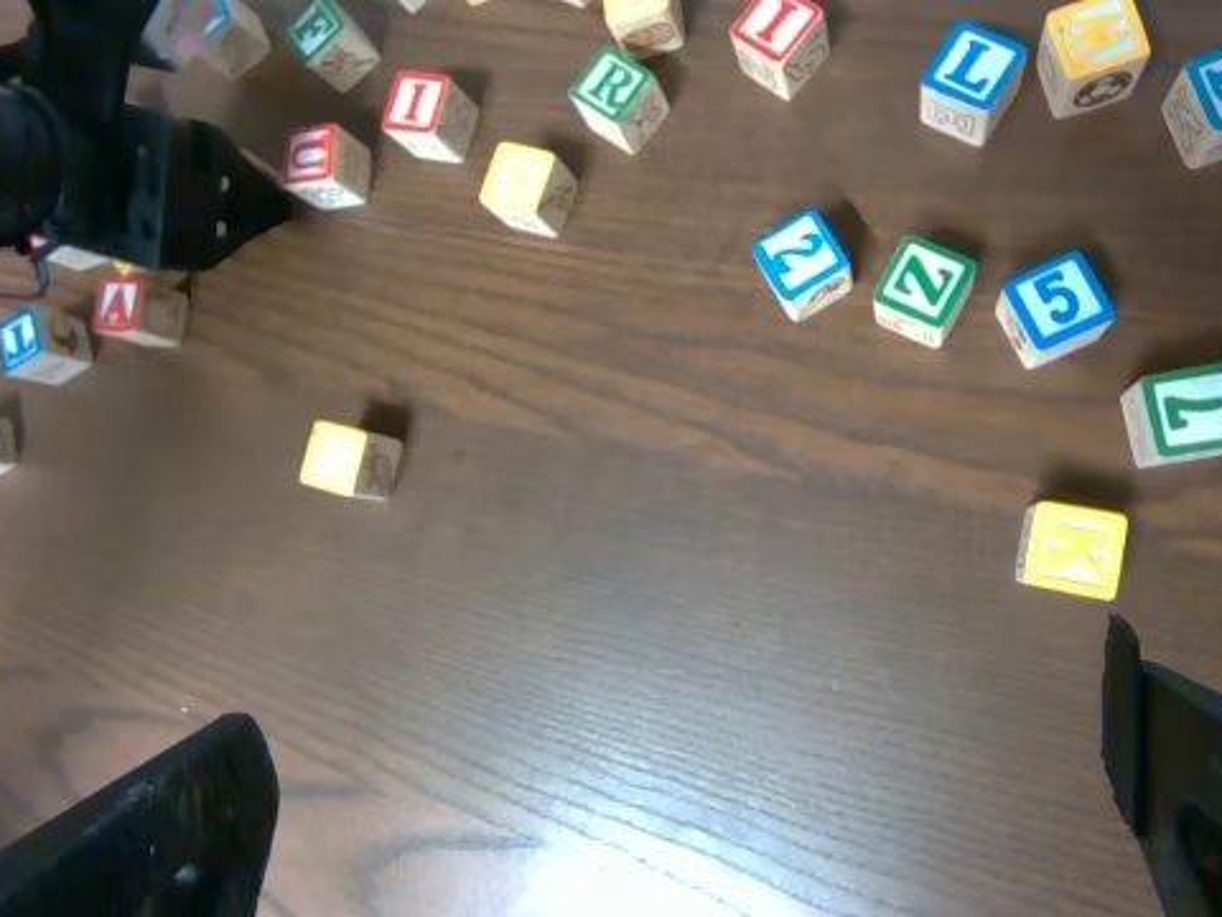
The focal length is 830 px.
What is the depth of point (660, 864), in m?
0.347
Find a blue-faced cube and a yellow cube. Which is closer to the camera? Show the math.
Blue-faced cube: pixel (971, 80), depth ≈ 32.2 cm
Yellow cube: pixel (1073, 536), depth ≈ 29.2 cm
Compare the depths: 29.2 < 32.2
Answer: yellow cube
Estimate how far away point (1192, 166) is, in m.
0.324
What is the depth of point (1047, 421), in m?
0.327
